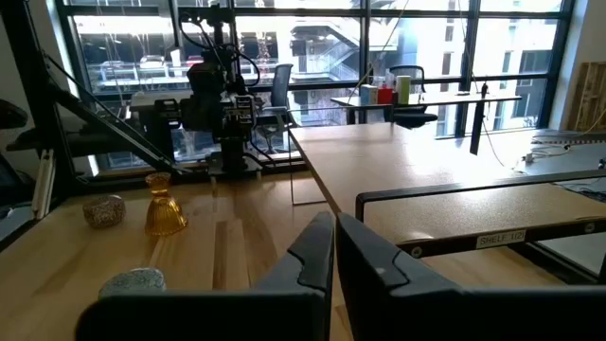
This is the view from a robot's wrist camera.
Question: Depth to the point at <292, 98>, please. (in m)
Answer: 3.48 m

Question: From the point at <115, 26>, how far is the point at <77, 39>? (in m)
Answer: 0.37 m

Question: Is it the point at <486, 245> or the point at <292, 21> that's farther from the camera?
Answer: the point at <292, 21>

Question: The point at <115, 26> is how far from the camera? (in m)
Answer: 2.88 m

Question: What distance is the point at <409, 71> from the camera at? (in m)
Answer: 3.51 m

Question: From this vantage point, how far off is the point at <77, 39>? (in m)
Answer: 2.86 m

Question: Please determine how far apart the point at <531, 32> and the point at <292, 21> are. (in m)
Answer: 3.23 m

